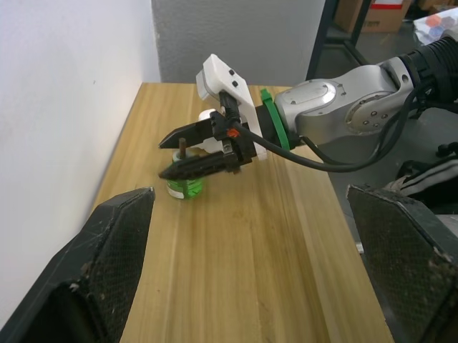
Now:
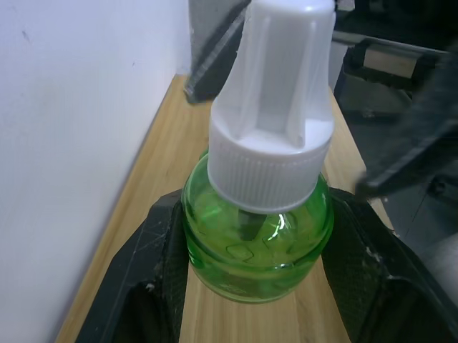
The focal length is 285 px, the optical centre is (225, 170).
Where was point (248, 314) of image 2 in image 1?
[214, 320]
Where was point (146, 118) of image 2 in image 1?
[112, 132]
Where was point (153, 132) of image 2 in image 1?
[121, 145]
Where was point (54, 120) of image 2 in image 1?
[11, 153]
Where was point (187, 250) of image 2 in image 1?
on the gripper
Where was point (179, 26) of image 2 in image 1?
[143, 34]
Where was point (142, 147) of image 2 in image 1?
[110, 161]
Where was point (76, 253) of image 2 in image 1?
hidden
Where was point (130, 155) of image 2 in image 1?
[97, 171]
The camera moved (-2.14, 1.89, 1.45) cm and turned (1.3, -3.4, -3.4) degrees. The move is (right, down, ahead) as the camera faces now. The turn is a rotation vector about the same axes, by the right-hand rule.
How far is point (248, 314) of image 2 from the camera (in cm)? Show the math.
In image 1: (214, 320)
Lens distortion: small
Corrected for the turn = (214, 320) rotated by (-1.3, 3.4, 3.4) degrees = (222, 328)
Disparity in x = 222 - 248 = -26 px
Pixels from centre = 222 - 225 = -3 px
Depth = (focal length * move right - pixels from centre * move ahead) / disparity = (285 * (-2.14) - (-3) * 1.45) / (-26) = (-609.9 - (-4.35)) / (-26) = -605.55 / (-26) = 23.3 cm
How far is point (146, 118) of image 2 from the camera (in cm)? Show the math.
In image 1: (112, 132)
Lens distortion: small
Corrected for the turn = (112, 132) rotated by (-1.3, 3.4, 3.4) degrees = (134, 133)
Disparity in y = 133 - 118 = 15 px
Pixels from centre = 133 - 170 = -37 px
Depth = (focal length * move down - pixels from centre * move ahead) / disparity = (285 * 1.89 - (-37) * 1.45) / 15 = (538.65 - (-53.65)) / 15 = 592.3 / 15 = 39.5 cm
